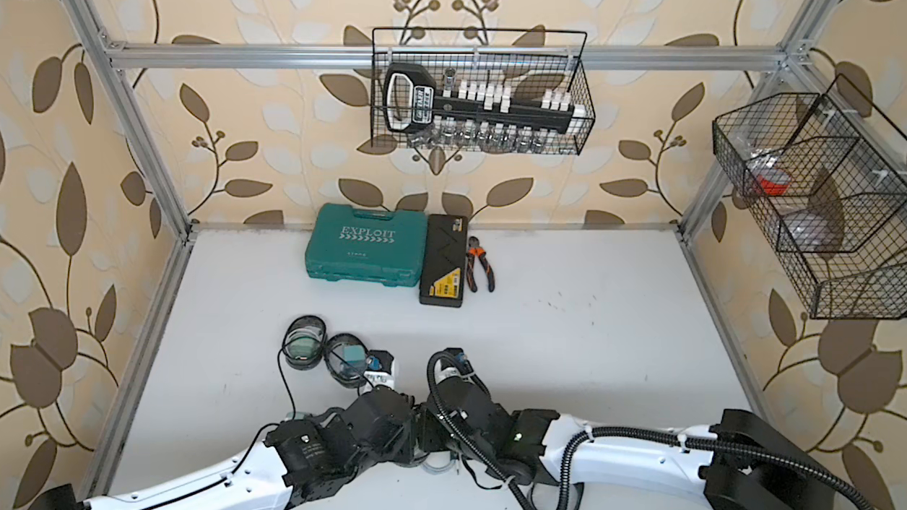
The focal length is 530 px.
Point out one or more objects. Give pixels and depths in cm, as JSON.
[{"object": "orange black pliers", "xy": [474, 251], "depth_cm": 116.9}, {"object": "red item in basket", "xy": [772, 175], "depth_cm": 81.2}, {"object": "green plastic tool case", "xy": [349, 245], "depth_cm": 114.2}, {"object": "black socket set holder", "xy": [413, 100], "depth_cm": 86.0}]
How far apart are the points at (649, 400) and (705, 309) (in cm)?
26.7
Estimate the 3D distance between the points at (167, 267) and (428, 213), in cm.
61.7
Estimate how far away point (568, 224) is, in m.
1.26
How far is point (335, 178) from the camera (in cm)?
116.3
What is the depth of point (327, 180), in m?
1.17
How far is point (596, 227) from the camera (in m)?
1.24
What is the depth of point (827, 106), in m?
0.82
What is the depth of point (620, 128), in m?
1.06
